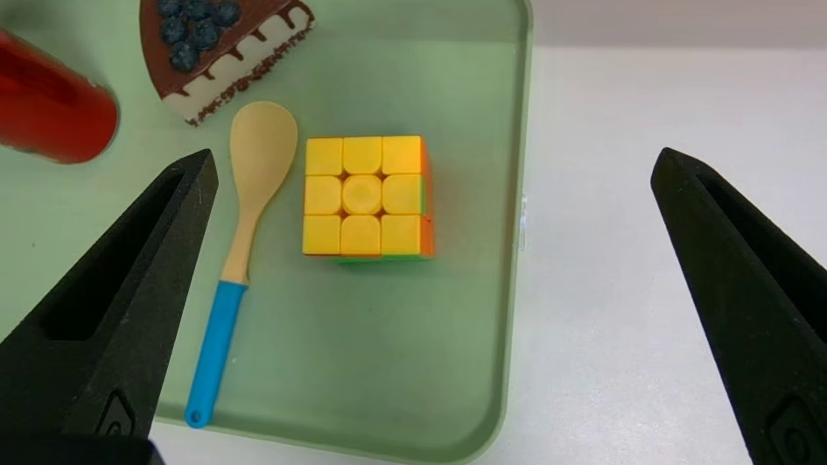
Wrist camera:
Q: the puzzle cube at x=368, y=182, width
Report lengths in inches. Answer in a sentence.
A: The puzzle cube at x=368, y=182 is approximately 2 inches in width.
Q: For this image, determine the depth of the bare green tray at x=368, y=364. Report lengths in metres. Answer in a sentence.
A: The bare green tray at x=368, y=364 sits 0.30 metres from the camera.
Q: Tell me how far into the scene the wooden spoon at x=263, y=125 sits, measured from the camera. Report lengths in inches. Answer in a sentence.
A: The camera is separated from the wooden spoon at x=263, y=125 by 13 inches.
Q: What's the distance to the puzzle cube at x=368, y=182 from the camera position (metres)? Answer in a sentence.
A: From the lens, the puzzle cube at x=368, y=182 is about 0.26 metres away.
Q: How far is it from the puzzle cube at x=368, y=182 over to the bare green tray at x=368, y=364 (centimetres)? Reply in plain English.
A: Straight-line distance, the puzzle cube at x=368, y=182 to the bare green tray at x=368, y=364: 10 centimetres.
